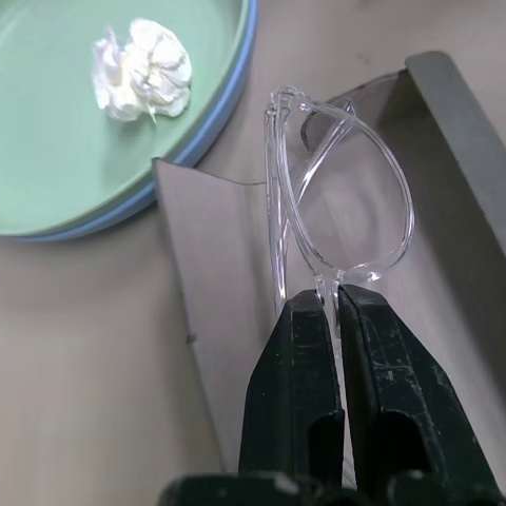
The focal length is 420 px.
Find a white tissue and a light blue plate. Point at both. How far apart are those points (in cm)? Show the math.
White tissue: at (144, 78), depth ≈ 19.4 cm
Light blue plate: at (194, 152), depth ≈ 18.2 cm
Offset in the image plane ≈ 4.6 cm
Depth offset = 19.4 − 18.2 = 1.2 cm
Total distance = √(offset in the image plane² + depth offset²) = √(4.6² + 1.2²) = 4.8 cm
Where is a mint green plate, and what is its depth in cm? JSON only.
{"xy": [39, 160], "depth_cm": 22.7}
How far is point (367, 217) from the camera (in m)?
0.15
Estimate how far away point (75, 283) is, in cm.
20.1
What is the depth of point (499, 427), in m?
0.12
